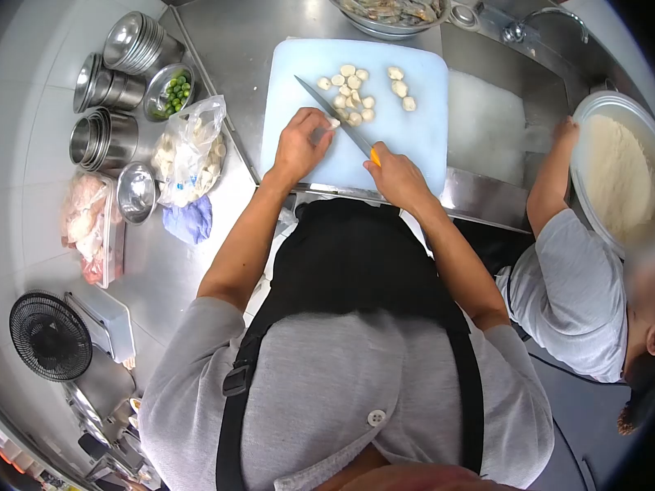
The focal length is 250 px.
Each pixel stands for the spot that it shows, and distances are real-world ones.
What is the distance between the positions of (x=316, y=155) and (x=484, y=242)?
0.48 metres

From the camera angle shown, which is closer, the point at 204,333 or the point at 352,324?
the point at 352,324

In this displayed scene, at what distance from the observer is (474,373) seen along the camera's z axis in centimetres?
17.0

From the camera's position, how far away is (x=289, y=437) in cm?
11.9

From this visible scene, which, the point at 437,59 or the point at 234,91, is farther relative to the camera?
the point at 234,91

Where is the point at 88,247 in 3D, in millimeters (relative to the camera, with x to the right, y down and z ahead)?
(-686, 9, 480)

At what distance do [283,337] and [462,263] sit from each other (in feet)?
0.95

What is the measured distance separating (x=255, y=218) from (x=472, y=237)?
0.53 meters

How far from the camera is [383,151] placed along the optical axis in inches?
15.84

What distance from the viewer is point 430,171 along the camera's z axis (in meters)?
0.47

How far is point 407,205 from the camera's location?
0.37 m

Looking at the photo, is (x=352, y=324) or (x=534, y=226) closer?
(x=352, y=324)

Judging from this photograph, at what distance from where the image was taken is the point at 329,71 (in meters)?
0.43

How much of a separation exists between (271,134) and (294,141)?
0.418ft

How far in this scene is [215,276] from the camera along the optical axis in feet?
1.17

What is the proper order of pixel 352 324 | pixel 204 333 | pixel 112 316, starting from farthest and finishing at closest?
1. pixel 112 316
2. pixel 204 333
3. pixel 352 324

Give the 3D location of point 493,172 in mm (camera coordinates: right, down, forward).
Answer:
(586, -248, 715)

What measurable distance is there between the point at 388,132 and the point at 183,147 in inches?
15.14

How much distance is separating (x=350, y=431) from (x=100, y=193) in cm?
71.1

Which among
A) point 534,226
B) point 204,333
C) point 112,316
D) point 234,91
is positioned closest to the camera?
point 204,333

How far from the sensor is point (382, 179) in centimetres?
40.1

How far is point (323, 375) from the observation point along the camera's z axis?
15.6cm

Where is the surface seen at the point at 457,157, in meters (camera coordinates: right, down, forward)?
(0.450, -0.295, 0.743)
